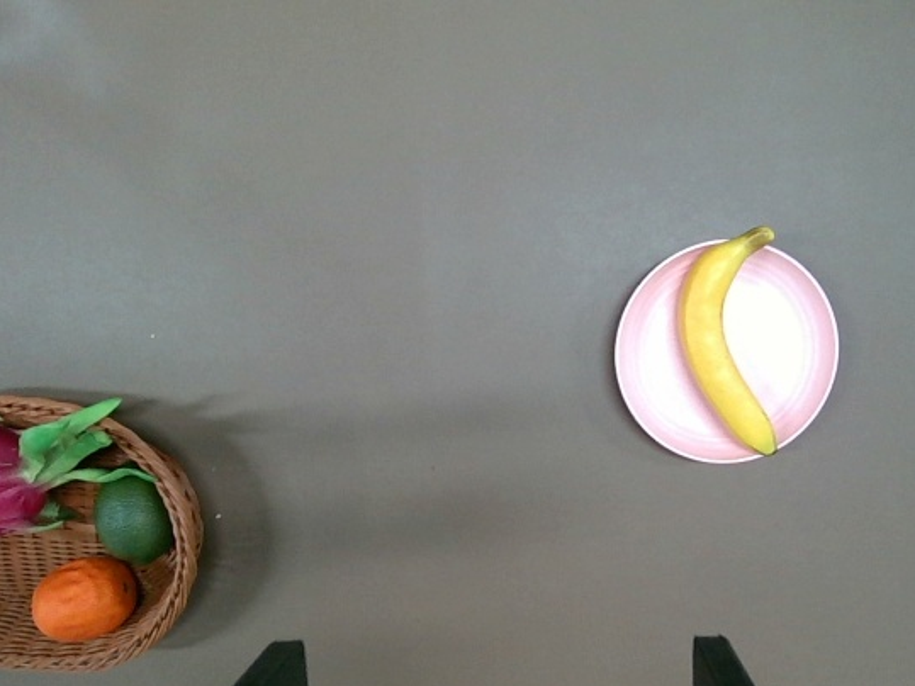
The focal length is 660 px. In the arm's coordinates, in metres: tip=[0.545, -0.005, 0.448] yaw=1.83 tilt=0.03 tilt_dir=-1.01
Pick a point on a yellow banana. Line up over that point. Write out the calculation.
Yellow banana: pixel (717, 342)
Where the gripper would land: (543, 413)
Gap right in the picture ~ 0.148 m
Gap up in the picture ~ 0.065 m
Picture right, in the arm's axes = (cos(yaw), sin(yaw)) = (cos(1.83), sin(1.83)) = (-0.256, 0.967)
Picture up, in the arm's axes = (-sin(yaw), cos(yaw)) = (-0.967, -0.256)
Move = gap right * picture right + gap up * picture up = 0.148 * (-0.256, 0.967) + 0.065 * (-0.967, -0.256) = (-0.101, 0.126) m
Target = tip + move = (0.545, -0.005) + (-0.101, 0.126) = (0.444, 0.121) m
Length of the move = sqrt((-0.101)**2 + 0.126**2) = 0.161 m
Lined up already (within 0.02 m)? 0.161 >= 0.02, so no
